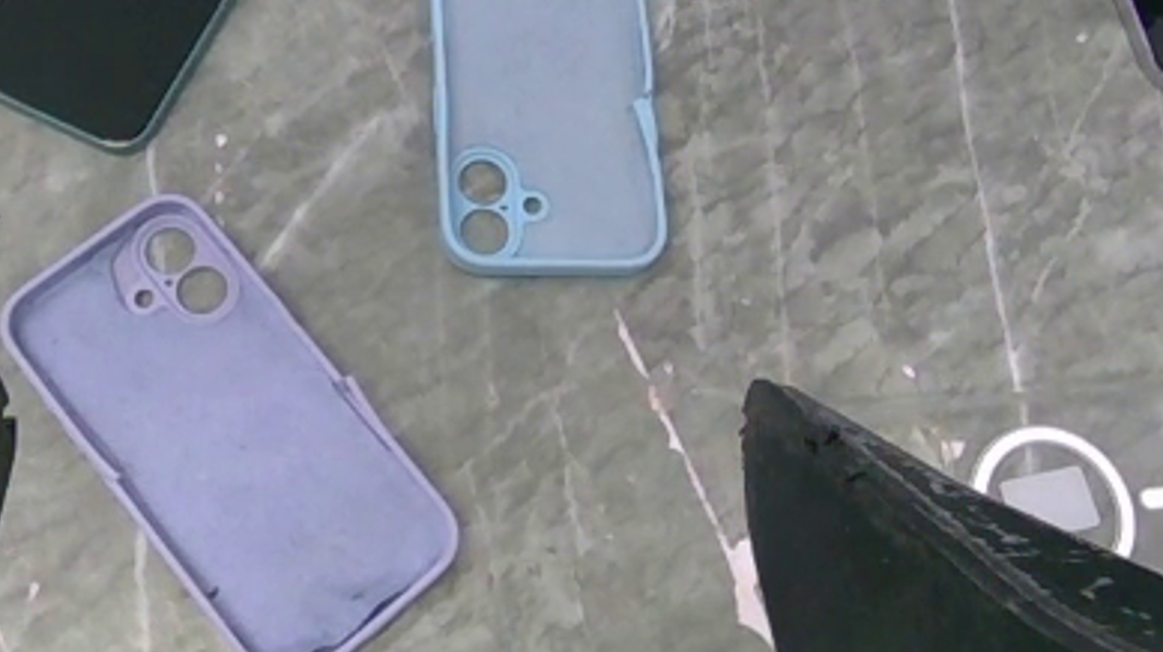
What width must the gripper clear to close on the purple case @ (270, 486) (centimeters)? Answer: 7.6 centimeters
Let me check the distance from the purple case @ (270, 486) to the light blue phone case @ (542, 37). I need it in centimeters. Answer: 18.4 centimeters
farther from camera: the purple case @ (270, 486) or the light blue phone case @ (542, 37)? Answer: The light blue phone case
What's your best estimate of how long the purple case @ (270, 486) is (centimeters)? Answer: 15.5 centimeters
